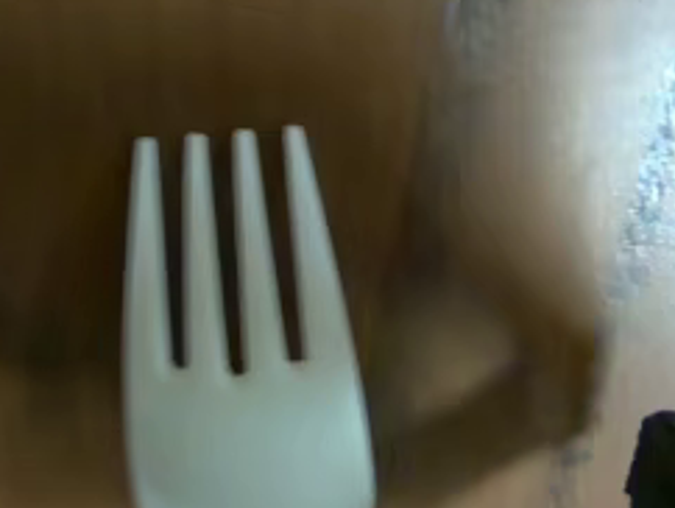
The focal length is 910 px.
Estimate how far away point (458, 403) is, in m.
0.104
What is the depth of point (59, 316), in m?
0.103
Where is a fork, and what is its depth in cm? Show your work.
Pixel: (246, 442)
Endpoints: (125, 406), (358, 380)
Span in pixels = sqrt((358 - 125)^2 + (406 - 380)^2) = 234 px
Physical span ≈ 2.6 cm
Depth = focal length * physical span / span in pixels = 910 * 2.6 / 234 = 10.1 cm
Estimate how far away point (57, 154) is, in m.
0.097
